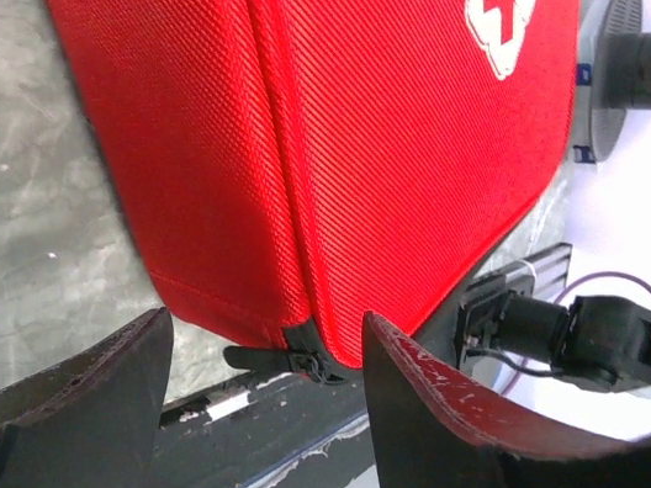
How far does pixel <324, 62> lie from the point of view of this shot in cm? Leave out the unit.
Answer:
14.4
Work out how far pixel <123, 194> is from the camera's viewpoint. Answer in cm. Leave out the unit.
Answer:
19.7
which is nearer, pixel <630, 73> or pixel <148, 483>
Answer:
pixel <148, 483>
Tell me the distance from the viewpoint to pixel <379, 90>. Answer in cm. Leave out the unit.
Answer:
16.1
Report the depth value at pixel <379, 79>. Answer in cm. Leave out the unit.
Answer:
15.9
